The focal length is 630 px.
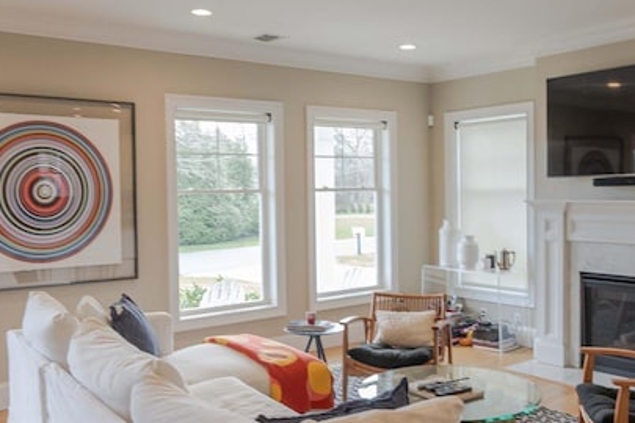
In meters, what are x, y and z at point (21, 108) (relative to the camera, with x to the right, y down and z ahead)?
(-2.02, -0.70, 4.46)

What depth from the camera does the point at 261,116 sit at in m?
5.57

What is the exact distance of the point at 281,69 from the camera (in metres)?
5.66

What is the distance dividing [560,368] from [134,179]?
370 cm

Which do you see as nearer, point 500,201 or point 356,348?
point 356,348

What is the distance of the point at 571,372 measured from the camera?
4.92 meters

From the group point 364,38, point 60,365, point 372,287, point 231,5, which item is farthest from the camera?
point 372,287

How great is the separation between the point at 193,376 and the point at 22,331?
93 cm

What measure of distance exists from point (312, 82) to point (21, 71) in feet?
7.96

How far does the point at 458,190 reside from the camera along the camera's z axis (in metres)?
6.41

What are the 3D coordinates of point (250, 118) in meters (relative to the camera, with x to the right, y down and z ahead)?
(-0.58, -0.81, 5.54)

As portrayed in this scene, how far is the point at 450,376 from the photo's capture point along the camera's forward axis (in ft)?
11.5

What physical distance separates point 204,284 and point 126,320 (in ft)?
6.66

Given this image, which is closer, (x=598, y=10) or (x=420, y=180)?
(x=598, y=10)

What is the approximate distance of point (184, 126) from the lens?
5.25 meters

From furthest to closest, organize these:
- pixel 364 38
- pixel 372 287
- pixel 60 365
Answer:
1. pixel 372 287
2. pixel 364 38
3. pixel 60 365

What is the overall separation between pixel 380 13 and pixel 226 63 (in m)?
1.54

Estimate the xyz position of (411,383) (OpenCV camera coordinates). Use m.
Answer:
(0.52, 0.94, 3.43)

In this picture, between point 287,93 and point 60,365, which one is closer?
point 60,365

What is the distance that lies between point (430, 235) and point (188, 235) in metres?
2.67

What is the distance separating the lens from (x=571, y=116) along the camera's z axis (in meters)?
4.92

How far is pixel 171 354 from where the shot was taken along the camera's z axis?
160 inches

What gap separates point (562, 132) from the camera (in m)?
5.00
